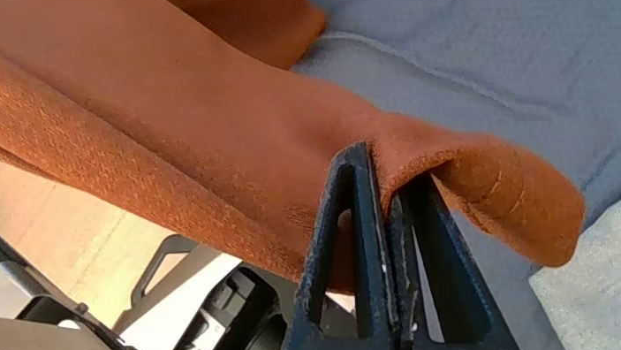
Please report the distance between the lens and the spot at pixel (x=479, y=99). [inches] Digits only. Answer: 17.8
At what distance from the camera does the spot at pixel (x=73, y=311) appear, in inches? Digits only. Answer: 20.3
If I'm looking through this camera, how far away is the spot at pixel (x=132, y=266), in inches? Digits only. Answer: 51.6
